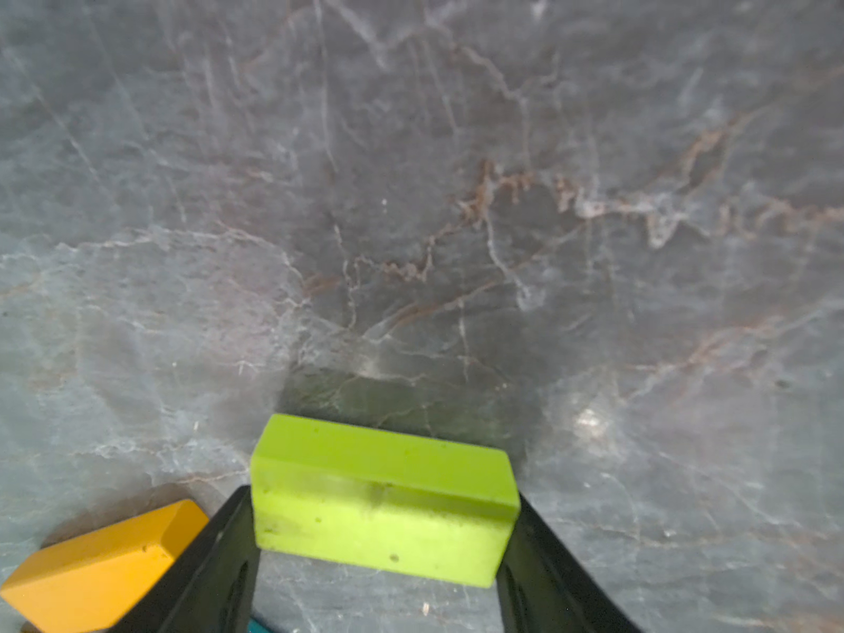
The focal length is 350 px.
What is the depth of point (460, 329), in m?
0.077
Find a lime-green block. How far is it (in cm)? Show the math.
Location: (367, 497)
Edges: (251, 478), (514, 522)
Size in pixels = sqrt((514 - 251)^2 + (522 - 478)^2) = 267 px
True size: about 5.9 cm
Depth = focal length * true size / size in pixels = 350 * 5.9 / 267 = 7.7 cm
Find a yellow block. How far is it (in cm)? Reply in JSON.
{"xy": [79, 583], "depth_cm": 11.7}
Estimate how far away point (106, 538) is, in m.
0.119
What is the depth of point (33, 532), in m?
0.135
